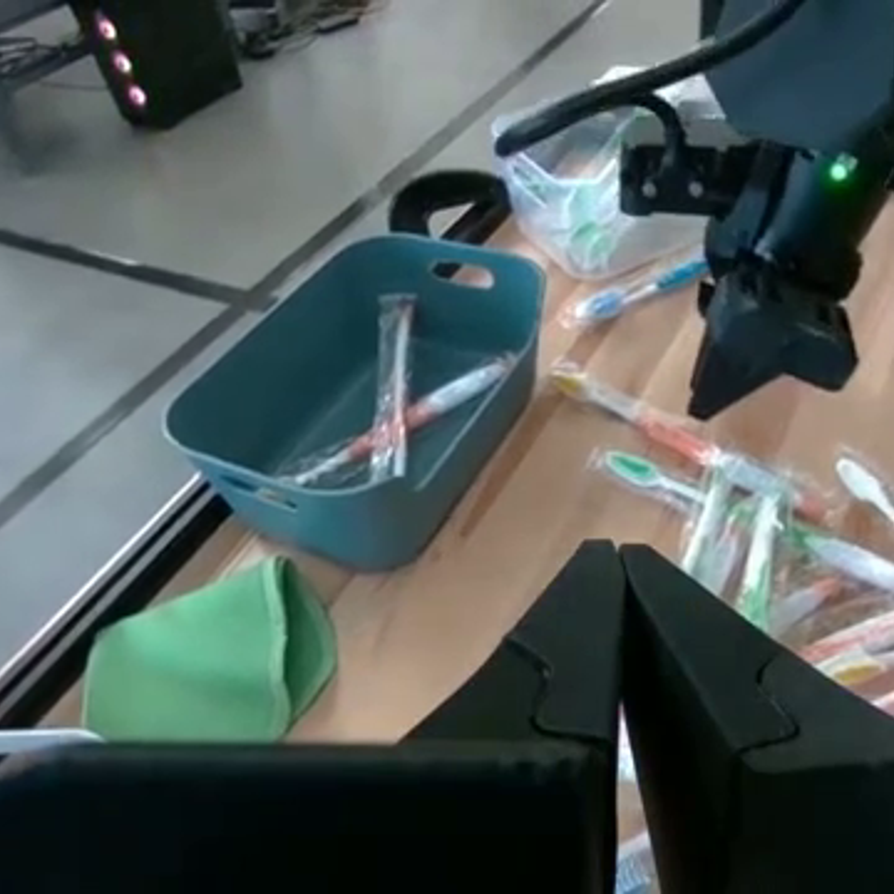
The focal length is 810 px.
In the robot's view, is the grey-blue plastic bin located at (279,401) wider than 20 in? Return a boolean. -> False
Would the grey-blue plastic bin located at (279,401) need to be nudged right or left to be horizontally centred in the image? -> Right.
